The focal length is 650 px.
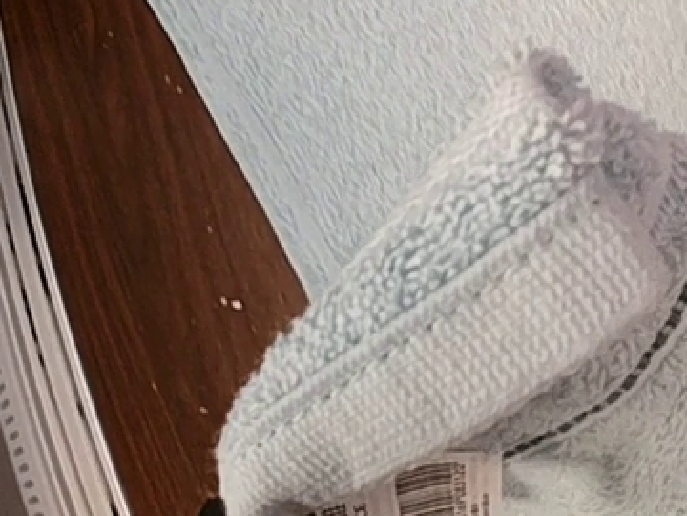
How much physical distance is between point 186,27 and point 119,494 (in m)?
0.234

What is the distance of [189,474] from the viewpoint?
0.893 ft

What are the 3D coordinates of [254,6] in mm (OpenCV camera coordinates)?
(-32, -94, 228)

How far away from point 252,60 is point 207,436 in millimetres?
154

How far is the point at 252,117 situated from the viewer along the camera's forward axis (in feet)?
0.766

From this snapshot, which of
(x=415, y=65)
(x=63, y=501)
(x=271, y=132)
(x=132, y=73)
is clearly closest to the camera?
(x=415, y=65)

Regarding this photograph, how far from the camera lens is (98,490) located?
0.322 metres

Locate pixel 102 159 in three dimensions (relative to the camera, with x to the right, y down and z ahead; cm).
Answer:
(-11.8, -4.7, 29.8)

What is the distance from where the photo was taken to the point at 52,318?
0.339 meters

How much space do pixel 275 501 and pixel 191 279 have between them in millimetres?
192

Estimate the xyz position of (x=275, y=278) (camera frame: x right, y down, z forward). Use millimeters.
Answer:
(-24, 7, 234)

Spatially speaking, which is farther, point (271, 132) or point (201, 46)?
point (201, 46)

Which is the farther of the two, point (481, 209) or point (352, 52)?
point (352, 52)

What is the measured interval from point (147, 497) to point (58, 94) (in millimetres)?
220

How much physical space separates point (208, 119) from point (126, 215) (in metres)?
0.070

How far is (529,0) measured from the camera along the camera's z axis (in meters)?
0.167

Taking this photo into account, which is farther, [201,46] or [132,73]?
[132,73]

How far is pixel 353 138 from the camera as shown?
207 millimetres

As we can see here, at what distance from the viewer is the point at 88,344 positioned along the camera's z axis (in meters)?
0.317

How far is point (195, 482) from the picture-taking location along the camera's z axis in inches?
10.65

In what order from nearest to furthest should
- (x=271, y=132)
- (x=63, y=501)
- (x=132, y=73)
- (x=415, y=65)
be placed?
1. (x=415, y=65)
2. (x=271, y=132)
3. (x=132, y=73)
4. (x=63, y=501)

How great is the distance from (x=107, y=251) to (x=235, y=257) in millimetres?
90

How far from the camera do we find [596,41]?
0.516 ft
